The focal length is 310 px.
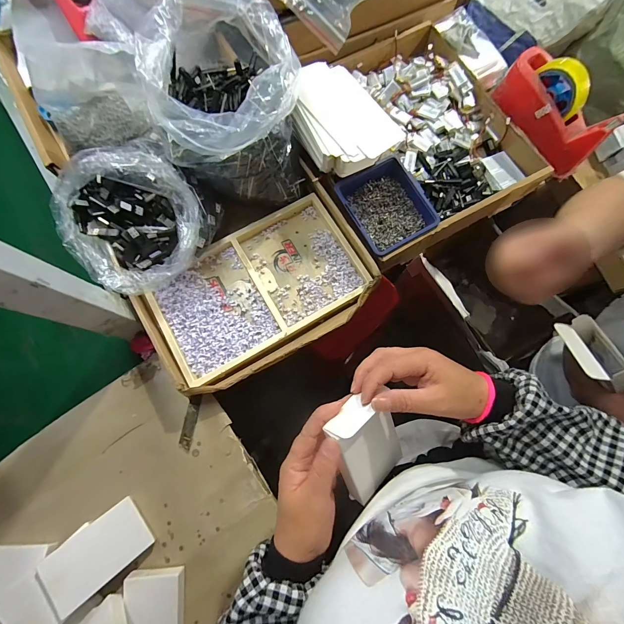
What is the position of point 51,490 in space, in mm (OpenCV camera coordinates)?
(-379, 260, 446)

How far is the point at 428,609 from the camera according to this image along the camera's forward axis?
16.9cm

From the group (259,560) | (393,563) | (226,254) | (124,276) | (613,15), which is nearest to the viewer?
(393,563)

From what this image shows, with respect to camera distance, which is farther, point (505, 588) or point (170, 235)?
point (170, 235)

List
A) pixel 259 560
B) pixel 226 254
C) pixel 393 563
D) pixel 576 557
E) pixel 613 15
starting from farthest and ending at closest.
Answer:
pixel 613 15
pixel 226 254
pixel 259 560
pixel 393 563
pixel 576 557

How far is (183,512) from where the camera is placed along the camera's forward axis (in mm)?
446

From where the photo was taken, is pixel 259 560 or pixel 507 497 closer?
pixel 507 497

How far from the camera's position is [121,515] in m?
0.424

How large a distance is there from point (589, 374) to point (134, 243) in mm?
609

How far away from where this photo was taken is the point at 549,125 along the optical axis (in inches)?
20.23

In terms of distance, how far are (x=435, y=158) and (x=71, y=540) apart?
0.791m

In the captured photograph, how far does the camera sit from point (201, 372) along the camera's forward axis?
1.533 ft

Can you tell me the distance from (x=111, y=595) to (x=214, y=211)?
537 millimetres

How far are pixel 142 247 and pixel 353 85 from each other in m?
0.401

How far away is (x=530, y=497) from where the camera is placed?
192 mm

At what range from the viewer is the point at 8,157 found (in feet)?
1.911

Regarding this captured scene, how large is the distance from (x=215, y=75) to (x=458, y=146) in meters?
0.432

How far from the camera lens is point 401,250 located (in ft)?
1.560

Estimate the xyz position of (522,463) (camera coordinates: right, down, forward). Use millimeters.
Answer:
(190, 136, 275)

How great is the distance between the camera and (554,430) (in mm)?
265

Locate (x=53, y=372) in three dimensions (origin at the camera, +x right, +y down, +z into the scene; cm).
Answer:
(-42.5, 9.8, 50.4)

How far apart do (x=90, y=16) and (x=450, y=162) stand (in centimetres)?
69.5
